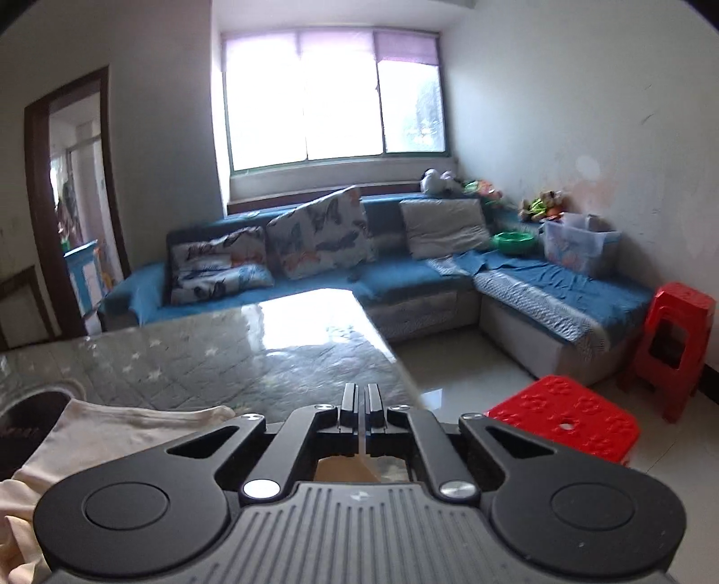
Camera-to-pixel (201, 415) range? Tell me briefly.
Pixel (201, 415) has a depth from the camera of 32 centimetres.
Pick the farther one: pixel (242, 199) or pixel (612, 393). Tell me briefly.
Comparing pixel (612, 393) and pixel (242, 199), the more distant object is pixel (242, 199).
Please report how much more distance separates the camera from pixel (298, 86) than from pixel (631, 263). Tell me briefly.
Behind pixel (631, 263), at a greater camera distance, sits pixel (298, 86), by 102 centimetres.
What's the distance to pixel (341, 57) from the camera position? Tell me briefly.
From the lens, pixel (341, 57) is about 229 centimetres away.
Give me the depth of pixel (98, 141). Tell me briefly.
Relative to the camera, pixel (98, 141) sits at a depth of 284 centimetres.
